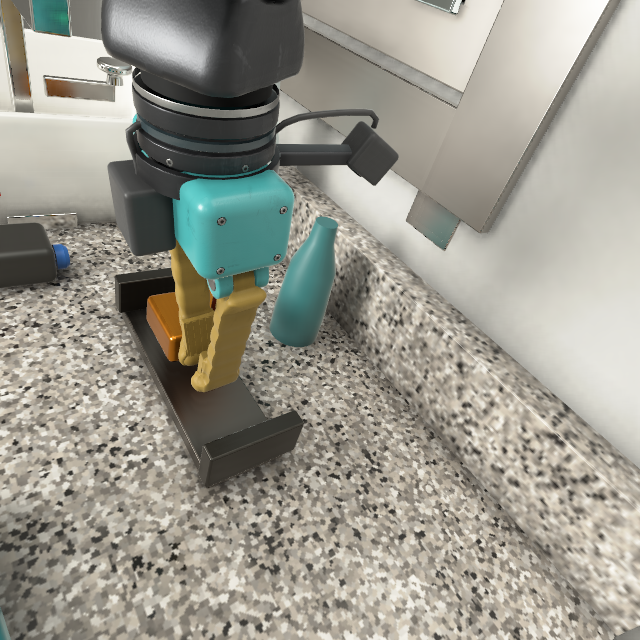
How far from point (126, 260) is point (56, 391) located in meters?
0.20

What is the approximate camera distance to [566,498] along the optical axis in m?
0.35

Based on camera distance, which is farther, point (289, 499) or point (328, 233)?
point (328, 233)

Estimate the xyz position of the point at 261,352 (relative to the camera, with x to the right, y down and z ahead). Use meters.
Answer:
(-0.061, 0.034, 0.471)

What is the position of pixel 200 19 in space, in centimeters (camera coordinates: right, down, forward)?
(-4.2, -10.4, 15.6)

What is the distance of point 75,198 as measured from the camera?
0.53m

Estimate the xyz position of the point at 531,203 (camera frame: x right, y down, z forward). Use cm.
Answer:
(17.4, -9.6, 36.9)

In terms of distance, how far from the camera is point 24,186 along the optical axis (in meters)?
0.49

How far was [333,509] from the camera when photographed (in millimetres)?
359

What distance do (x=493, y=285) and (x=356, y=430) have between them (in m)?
0.18

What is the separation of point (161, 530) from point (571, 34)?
0.45 m

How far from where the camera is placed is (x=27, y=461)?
0.32 metres

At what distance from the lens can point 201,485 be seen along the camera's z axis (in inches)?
13.57

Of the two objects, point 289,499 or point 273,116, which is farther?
point 289,499

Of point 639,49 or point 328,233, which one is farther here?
point 328,233

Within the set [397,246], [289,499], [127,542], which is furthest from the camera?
[397,246]

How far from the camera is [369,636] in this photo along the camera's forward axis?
29.8cm

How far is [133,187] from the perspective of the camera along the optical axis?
7.84 inches

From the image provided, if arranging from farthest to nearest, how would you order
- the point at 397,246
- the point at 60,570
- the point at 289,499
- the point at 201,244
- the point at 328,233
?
the point at 397,246, the point at 328,233, the point at 289,499, the point at 60,570, the point at 201,244

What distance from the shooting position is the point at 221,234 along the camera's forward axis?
194mm

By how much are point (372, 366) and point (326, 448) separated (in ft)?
0.42

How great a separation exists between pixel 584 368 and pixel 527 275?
0.288 feet

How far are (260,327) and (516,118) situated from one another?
0.31 meters
